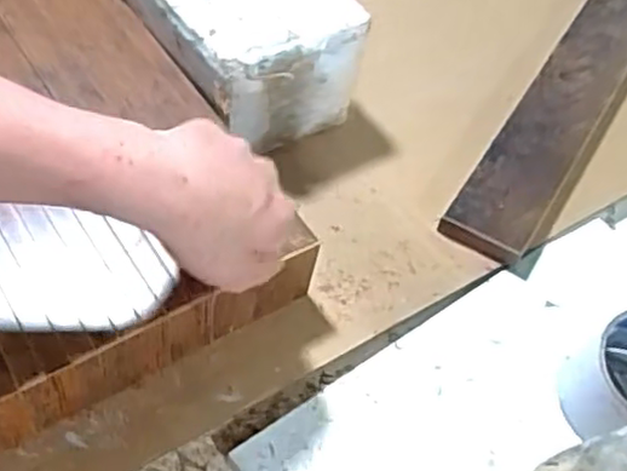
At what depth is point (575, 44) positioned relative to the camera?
696 mm

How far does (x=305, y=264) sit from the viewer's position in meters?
0.490

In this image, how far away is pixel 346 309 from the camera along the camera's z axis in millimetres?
524

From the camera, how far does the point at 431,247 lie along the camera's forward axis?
56.6 cm

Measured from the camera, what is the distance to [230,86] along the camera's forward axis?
51.9 cm

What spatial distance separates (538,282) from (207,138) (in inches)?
10.96

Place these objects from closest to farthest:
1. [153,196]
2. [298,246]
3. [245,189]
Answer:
1. [153,196]
2. [245,189]
3. [298,246]

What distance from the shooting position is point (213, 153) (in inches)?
15.39

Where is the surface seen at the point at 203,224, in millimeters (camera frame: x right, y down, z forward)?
(-54, -5, 363)

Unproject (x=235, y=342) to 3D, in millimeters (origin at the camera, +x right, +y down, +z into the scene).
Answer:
(-53, 71, 496)

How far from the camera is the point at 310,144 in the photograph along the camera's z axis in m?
0.612

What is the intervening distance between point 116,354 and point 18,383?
0.059m

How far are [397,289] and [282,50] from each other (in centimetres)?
18.3

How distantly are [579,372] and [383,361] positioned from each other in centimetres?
12.8

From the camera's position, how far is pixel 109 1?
59.7cm

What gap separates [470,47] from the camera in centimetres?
70.2

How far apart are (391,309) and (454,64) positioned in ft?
0.859

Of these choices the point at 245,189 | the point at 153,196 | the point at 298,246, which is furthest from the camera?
the point at 298,246

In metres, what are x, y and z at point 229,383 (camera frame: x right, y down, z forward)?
(-0.055, 0.095, 0.477)

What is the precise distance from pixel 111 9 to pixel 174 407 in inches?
12.68

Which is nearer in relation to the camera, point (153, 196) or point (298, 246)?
point (153, 196)
